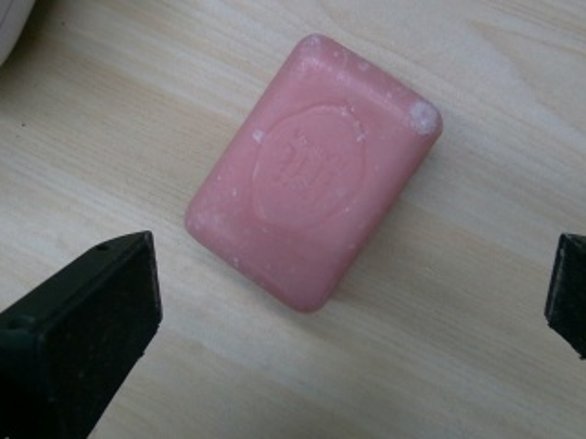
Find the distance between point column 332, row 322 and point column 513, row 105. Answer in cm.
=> roughly 10.3 cm
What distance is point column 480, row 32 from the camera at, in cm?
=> 14.1 cm.
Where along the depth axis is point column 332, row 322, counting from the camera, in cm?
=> Close to 14.7 cm.
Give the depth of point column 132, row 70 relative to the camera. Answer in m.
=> About 0.159 m.
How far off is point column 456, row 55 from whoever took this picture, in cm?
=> The camera is 14.2 cm from point column 456, row 55.
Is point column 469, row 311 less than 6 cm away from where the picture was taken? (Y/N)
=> N
